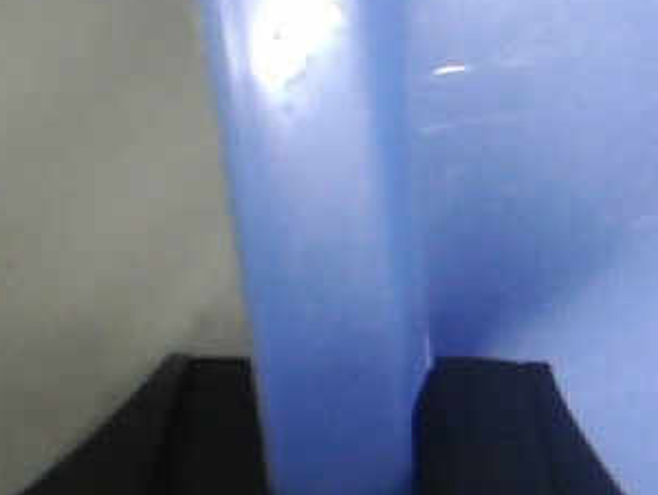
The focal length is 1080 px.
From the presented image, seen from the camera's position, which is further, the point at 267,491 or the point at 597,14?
the point at 597,14

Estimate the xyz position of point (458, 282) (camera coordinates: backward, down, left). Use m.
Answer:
(-0.130, 0.004, -0.016)

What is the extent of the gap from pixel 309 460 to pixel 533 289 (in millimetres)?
49

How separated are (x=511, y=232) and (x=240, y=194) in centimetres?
5.2

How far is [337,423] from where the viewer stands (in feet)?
0.298

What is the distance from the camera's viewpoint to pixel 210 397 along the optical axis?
0.329ft

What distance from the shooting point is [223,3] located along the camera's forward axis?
0.077 meters

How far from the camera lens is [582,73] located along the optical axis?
11.8 cm

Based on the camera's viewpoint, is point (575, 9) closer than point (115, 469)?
No

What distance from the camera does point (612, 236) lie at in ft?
0.419

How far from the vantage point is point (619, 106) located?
0.119 meters

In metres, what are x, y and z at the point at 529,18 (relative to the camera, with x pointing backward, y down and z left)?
(-0.116, -0.025, -0.022)

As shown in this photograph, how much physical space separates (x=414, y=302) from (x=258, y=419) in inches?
0.70

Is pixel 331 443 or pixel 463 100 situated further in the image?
pixel 463 100

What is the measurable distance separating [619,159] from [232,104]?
0.058 m

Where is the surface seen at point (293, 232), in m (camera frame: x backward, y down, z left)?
(-0.086, -0.001, 0.003)

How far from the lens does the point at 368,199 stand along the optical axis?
3.35 inches

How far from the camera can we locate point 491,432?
0.093 m

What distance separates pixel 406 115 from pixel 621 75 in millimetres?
24

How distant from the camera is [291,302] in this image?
88 millimetres

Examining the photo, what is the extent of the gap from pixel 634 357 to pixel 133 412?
6.8 centimetres
